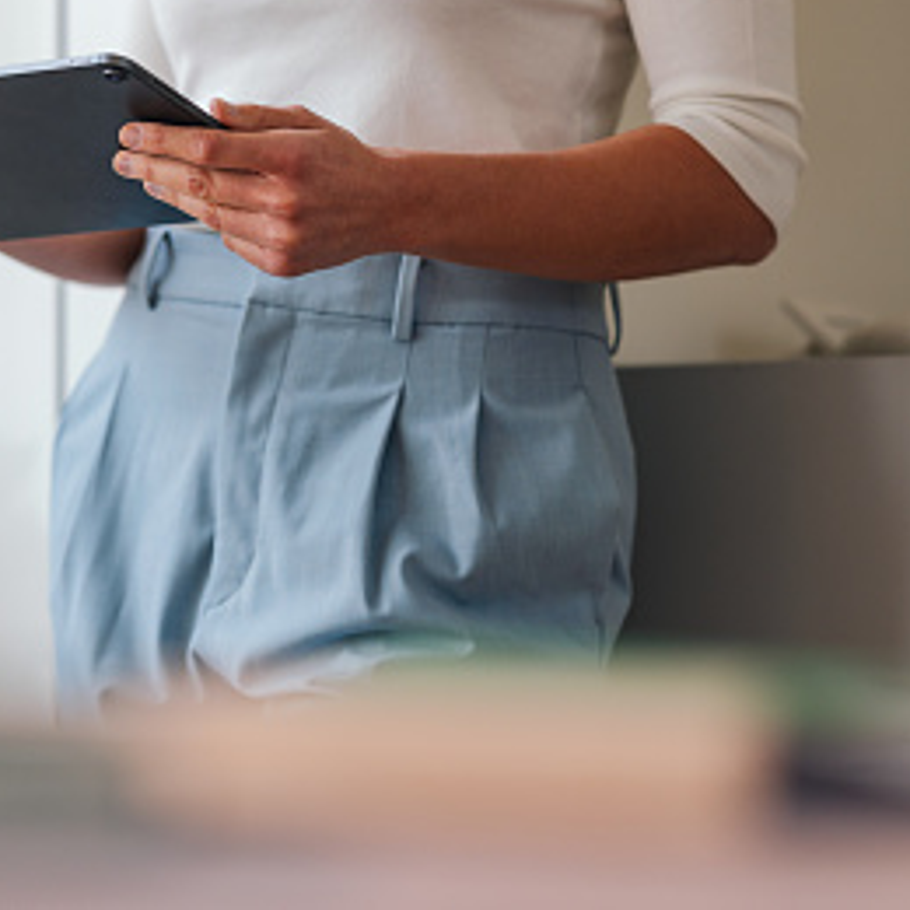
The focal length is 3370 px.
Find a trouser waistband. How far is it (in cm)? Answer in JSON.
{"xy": [372, 288], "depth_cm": 198.6}
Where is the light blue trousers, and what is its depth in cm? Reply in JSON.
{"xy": [334, 474], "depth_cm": 195.6}
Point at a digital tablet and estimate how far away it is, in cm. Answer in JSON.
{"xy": [22, 138], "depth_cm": 181.4}
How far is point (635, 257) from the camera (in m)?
1.933
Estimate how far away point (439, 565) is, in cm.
193.6
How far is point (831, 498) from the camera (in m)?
2.383
